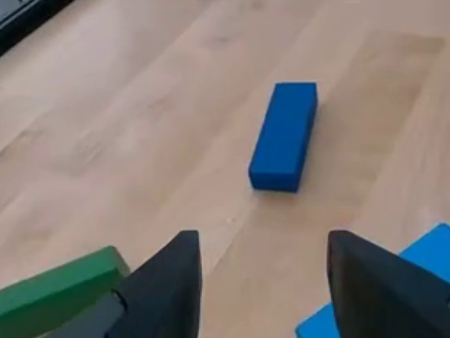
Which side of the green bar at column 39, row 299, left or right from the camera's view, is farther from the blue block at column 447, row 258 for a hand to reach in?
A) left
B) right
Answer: A
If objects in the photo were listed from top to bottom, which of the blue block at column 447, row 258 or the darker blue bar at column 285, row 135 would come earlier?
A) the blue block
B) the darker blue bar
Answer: B
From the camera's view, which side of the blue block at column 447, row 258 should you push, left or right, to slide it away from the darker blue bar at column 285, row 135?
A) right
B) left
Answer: B
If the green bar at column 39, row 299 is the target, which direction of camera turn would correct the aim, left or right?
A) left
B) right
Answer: A
